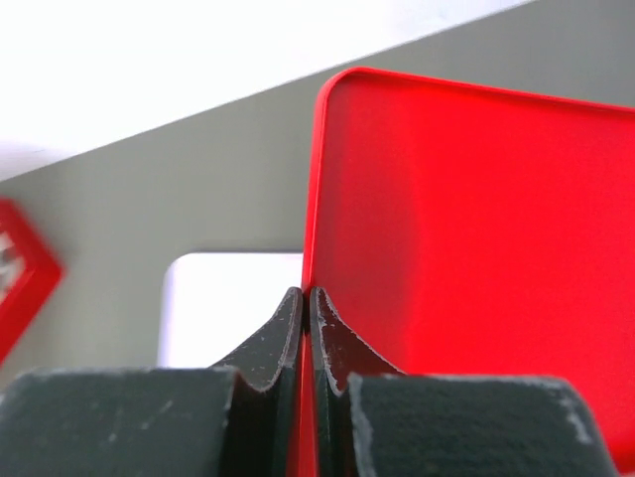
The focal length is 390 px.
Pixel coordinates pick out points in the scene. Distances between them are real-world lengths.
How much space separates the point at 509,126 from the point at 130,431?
18.2 cm

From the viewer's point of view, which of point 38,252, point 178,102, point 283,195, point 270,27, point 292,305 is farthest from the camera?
point 38,252

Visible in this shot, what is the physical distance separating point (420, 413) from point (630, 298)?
0.692ft

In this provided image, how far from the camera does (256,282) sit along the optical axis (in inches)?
18.65

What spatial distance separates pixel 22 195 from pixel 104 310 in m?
0.280

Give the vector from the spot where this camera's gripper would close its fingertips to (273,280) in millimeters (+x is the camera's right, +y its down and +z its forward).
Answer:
(-49, 26, 317)

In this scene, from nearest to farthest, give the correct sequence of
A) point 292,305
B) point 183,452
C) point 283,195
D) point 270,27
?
point 183,452, point 292,305, point 270,27, point 283,195

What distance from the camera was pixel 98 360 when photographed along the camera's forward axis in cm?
53.9

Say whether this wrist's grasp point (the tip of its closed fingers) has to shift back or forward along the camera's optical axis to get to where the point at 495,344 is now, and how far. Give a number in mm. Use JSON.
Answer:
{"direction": "forward", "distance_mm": 24}

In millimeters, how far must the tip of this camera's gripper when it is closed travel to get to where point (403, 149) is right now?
71

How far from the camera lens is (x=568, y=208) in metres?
0.177

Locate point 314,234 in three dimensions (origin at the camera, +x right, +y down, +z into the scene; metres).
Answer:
(-0.001, -0.003, 0.152)

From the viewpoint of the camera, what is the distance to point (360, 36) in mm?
442

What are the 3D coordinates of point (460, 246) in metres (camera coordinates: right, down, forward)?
(0.062, 0.002, 0.168)

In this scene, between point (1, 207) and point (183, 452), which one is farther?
point (1, 207)

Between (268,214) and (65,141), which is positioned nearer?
(268,214)

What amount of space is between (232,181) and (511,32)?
367 mm

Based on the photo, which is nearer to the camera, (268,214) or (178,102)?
(268,214)

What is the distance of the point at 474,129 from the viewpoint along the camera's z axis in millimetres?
166

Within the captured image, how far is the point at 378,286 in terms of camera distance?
0.530 feet

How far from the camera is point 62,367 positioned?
0.561 m

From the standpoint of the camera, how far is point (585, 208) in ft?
0.585

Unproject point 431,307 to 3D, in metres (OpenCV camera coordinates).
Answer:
(0.049, 0.028, 0.167)

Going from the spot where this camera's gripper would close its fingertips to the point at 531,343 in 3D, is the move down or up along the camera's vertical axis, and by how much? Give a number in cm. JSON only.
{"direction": "down", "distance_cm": 2.6}

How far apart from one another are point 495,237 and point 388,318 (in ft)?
0.198

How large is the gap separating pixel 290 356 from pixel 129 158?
1.918 feet

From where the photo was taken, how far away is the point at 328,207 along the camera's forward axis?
0.155 m
